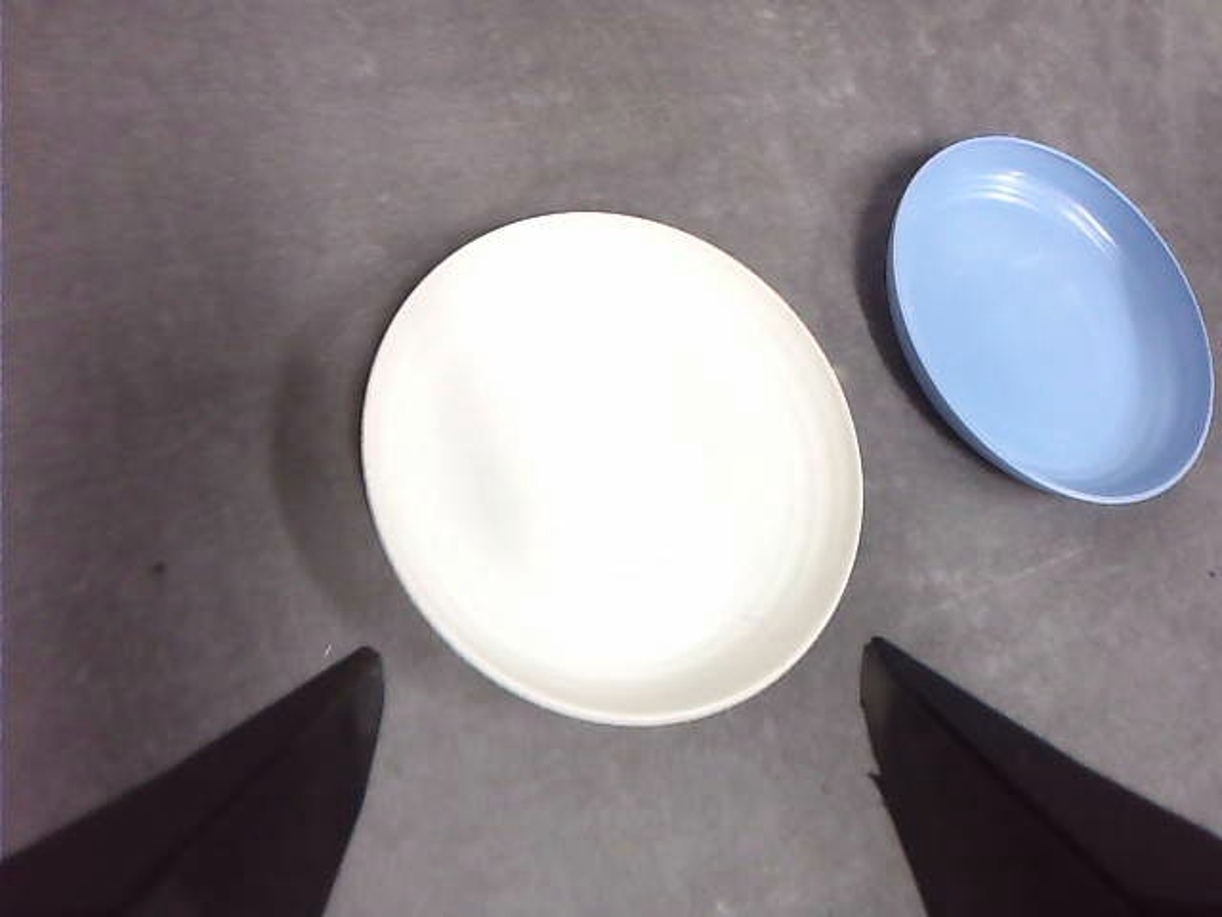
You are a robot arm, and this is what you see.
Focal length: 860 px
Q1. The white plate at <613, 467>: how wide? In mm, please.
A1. Roughly 201 mm.

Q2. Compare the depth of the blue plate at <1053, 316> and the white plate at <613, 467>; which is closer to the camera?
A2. The white plate is nearer the lens.

